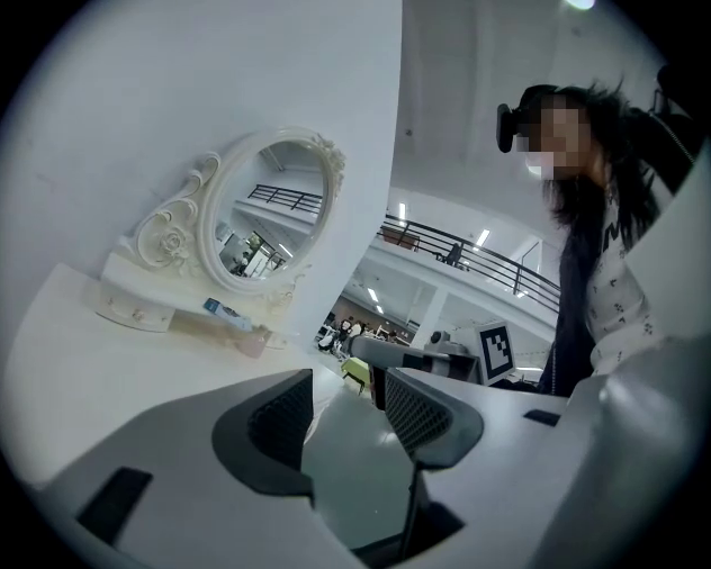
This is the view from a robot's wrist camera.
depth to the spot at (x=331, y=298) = 1.24 m.
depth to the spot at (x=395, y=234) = 3.61 m.
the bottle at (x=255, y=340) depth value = 0.48 m.
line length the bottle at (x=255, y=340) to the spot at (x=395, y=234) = 3.59 m.
